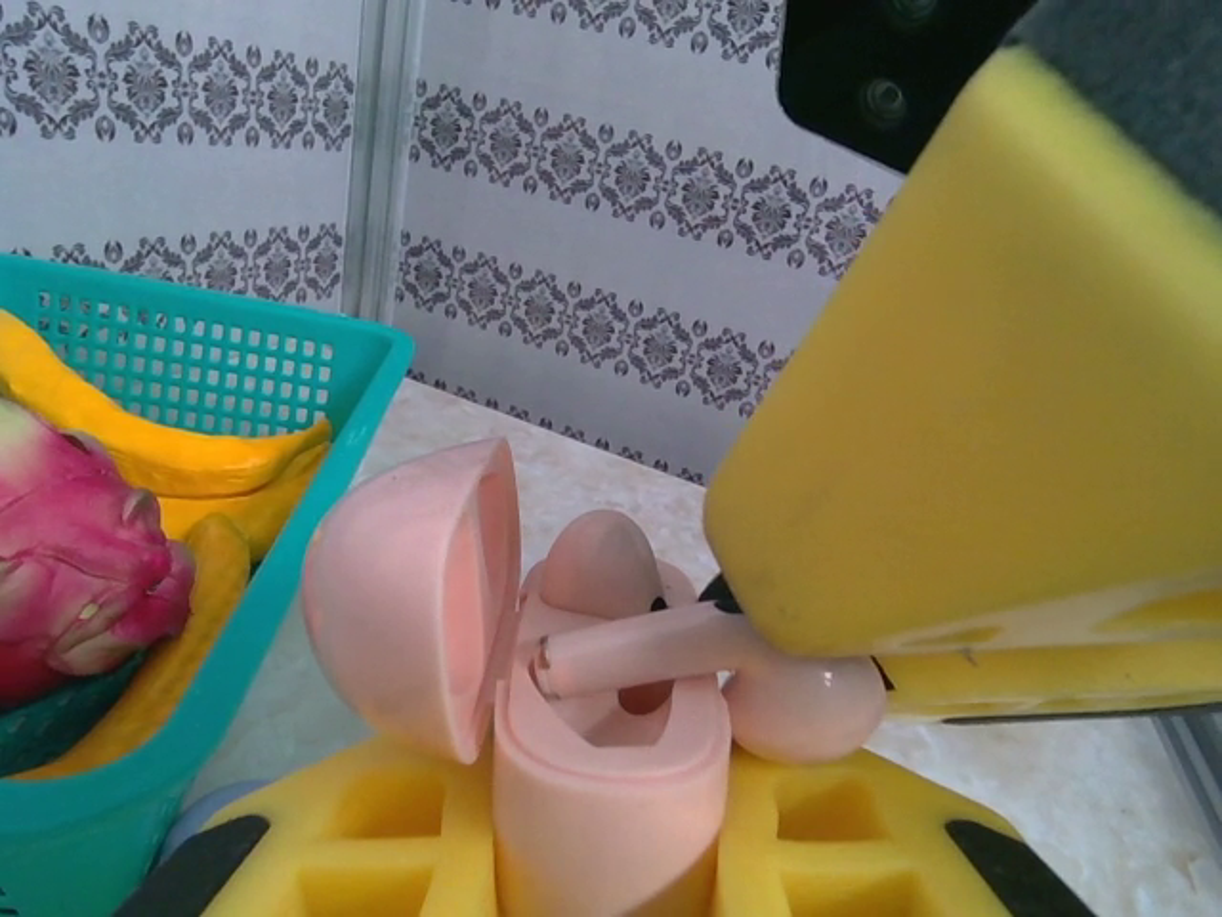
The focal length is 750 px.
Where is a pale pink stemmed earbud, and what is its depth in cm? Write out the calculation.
Pixel: (640, 656)
Opposite edges: (562, 632), (879, 717)
Size in the image = √((879 - 562)² + (717 - 632)²) = 328 px
Actual size ≈ 3.2 cm
Distance from the camera = focal length · actual size / size in the image = 750 · 3.2 / 328 = 7.3 cm
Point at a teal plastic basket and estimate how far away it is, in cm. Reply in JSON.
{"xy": [210, 373], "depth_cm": 44.4}
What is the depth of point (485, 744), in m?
0.075
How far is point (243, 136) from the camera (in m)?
0.561
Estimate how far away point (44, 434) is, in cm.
26.5
